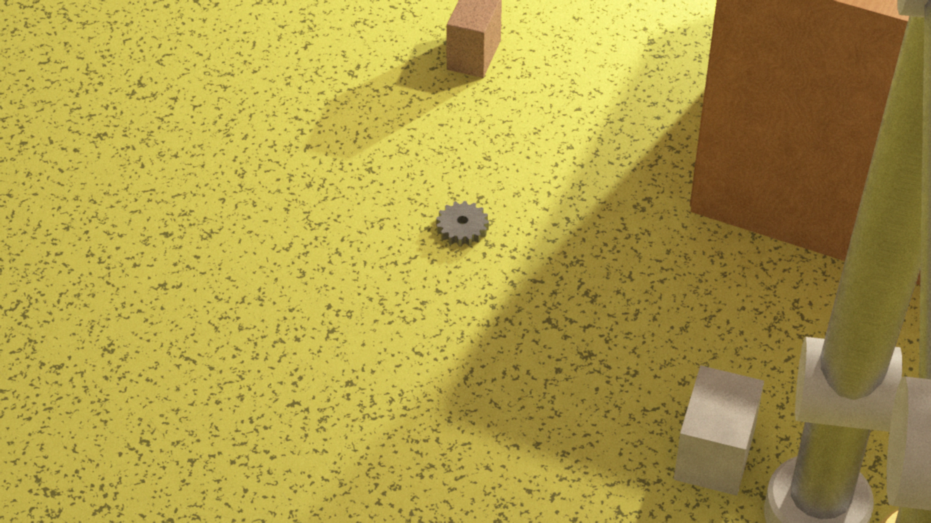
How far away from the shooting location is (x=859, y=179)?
1.80 m

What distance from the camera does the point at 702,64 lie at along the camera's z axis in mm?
2073

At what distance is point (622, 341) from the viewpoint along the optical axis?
1.82m

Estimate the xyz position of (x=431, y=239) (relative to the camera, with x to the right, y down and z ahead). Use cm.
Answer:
(-3.3, -2.2, 190.6)

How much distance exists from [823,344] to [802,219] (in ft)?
1.24

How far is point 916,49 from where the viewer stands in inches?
46.73

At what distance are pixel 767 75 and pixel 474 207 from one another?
326 mm

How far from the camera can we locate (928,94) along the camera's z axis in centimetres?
109.6

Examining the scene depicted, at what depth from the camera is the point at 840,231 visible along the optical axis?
186.3 centimetres

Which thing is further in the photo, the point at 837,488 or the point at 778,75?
the point at 778,75

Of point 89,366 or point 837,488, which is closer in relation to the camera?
point 837,488

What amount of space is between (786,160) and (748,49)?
13.1cm

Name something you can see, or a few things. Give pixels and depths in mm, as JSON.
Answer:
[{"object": "gear", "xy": [465, 230], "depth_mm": 1899}, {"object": "box", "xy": [473, 35], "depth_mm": 2017}]

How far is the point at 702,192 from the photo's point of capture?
6.250 feet

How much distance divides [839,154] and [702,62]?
0.32m

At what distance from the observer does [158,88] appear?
2045 mm

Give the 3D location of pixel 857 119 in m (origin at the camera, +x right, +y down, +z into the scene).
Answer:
(0.351, -0.127, 1.755)

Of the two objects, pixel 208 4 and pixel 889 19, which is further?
pixel 208 4
